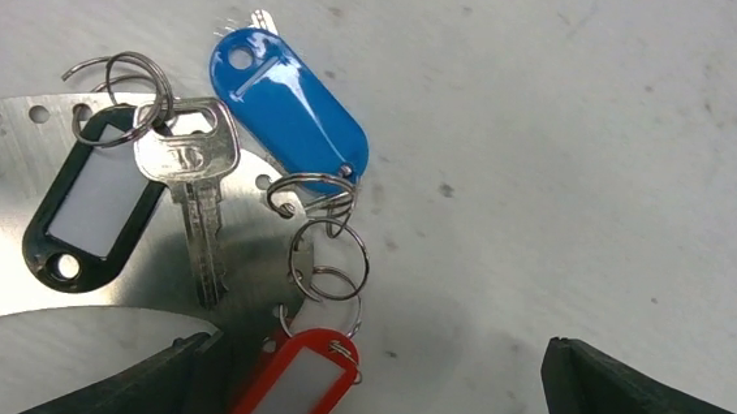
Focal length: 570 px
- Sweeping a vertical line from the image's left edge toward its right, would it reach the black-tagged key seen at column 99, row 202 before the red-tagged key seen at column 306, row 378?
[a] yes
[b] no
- a
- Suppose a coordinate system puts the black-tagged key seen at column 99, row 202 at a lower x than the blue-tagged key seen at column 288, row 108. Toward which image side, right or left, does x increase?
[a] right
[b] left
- a
